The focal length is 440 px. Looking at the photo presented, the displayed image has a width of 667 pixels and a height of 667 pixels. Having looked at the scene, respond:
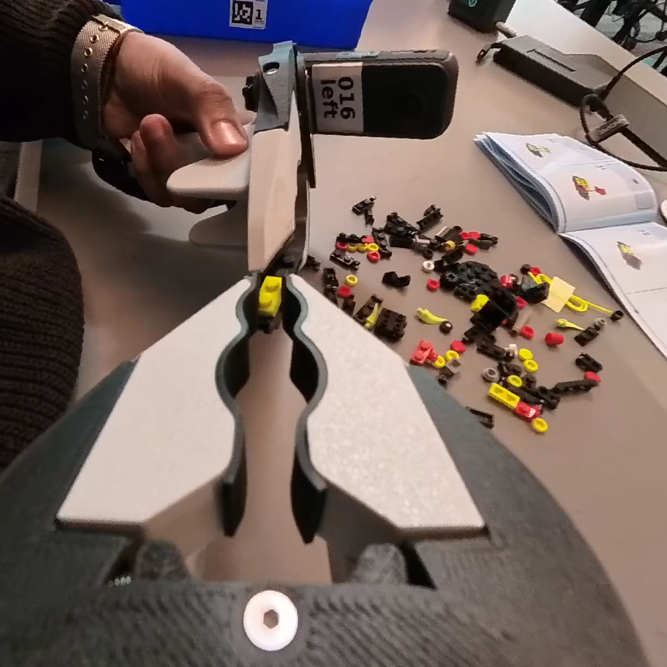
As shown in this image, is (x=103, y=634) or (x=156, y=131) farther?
(x=156, y=131)

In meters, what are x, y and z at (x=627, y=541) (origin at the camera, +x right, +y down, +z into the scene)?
(0.143, 0.103, 0.248)

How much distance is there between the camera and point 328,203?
0.349m

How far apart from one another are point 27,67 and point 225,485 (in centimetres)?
28.5

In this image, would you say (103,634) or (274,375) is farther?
(274,375)

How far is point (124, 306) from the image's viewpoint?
25.3cm

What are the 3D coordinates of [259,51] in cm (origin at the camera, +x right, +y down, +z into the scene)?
(-8.7, -31.8, 47.4)

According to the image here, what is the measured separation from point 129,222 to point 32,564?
282 mm

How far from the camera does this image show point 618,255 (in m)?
0.373

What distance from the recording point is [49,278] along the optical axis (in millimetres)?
211

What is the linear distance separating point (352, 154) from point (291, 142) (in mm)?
232

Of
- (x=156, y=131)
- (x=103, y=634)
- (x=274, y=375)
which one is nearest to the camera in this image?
(x=103, y=634)

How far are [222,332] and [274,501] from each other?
0.139 meters

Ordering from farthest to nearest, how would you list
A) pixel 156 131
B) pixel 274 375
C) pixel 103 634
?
pixel 274 375
pixel 156 131
pixel 103 634

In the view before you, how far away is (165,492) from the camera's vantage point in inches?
2.59

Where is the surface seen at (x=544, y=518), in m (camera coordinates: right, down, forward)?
(0.030, 0.027, 0.071)

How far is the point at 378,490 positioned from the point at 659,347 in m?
0.337

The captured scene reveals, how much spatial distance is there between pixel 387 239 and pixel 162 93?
18.8cm

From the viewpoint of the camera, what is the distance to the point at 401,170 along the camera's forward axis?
396 millimetres

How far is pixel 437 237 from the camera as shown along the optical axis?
1.144 feet

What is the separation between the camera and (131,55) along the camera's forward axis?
0.706 ft

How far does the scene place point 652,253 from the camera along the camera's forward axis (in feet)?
1.263
